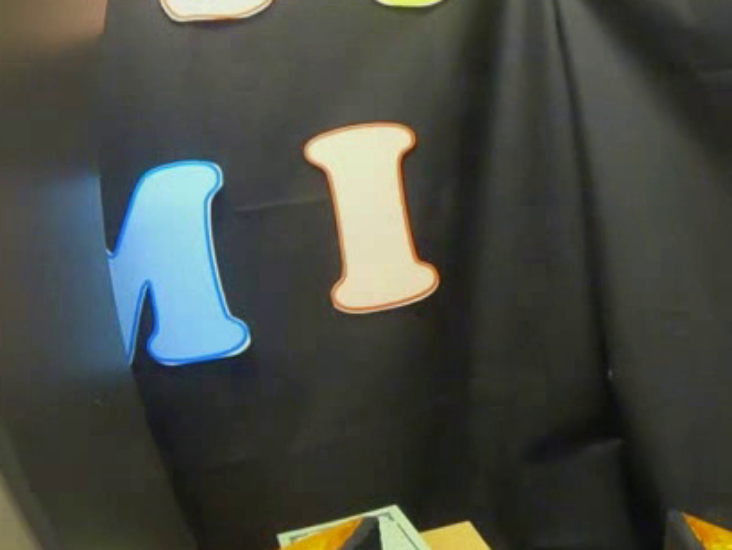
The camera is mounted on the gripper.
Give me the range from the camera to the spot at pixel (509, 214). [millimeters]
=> 785 mm
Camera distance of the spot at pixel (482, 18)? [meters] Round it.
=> 0.80 m
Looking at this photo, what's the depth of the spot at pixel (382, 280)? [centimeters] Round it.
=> 75 cm
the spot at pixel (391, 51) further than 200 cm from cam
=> no
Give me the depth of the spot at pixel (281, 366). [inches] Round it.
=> 29 in
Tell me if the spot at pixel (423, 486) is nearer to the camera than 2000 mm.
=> yes
